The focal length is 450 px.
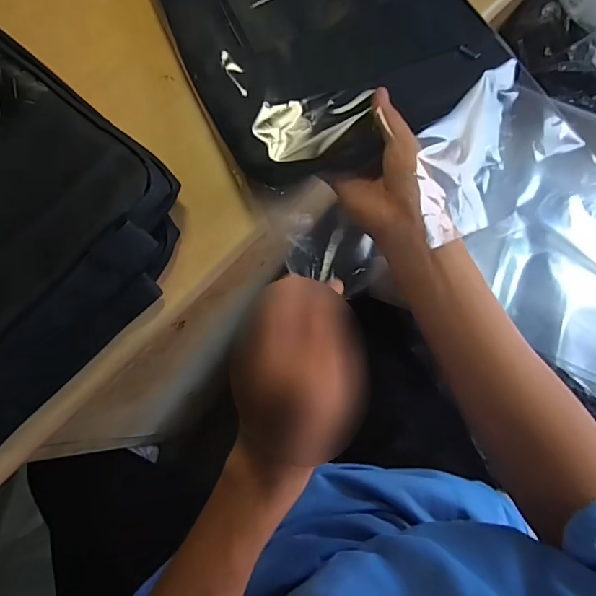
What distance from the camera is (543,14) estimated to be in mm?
516

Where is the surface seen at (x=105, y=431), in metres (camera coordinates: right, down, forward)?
(-0.214, 0.140, 0.530)

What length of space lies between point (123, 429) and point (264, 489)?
322 mm

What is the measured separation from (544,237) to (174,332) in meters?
0.42

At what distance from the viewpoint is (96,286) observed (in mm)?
336

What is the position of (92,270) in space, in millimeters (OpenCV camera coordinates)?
(-150, -23, 329)

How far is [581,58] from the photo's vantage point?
0.52 meters

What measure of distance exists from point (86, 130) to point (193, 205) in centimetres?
10.4

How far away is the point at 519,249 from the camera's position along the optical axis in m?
0.51

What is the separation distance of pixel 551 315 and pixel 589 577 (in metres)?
0.28

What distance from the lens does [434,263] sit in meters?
0.33

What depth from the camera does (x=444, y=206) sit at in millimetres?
333

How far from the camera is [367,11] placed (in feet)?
1.30

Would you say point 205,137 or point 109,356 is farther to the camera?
point 205,137

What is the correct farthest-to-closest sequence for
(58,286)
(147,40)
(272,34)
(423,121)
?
1. (147,40)
2. (272,34)
3. (423,121)
4. (58,286)

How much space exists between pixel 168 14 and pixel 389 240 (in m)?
0.33

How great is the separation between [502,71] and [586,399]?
13.19 inches

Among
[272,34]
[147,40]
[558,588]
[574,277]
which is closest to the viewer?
[558,588]

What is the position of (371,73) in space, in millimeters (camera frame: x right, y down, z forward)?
(64, -197, 368)

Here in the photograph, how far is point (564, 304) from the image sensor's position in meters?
0.51

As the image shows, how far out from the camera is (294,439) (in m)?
0.32

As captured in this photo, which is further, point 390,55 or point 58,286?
point 390,55

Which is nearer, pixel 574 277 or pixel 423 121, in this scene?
pixel 423 121
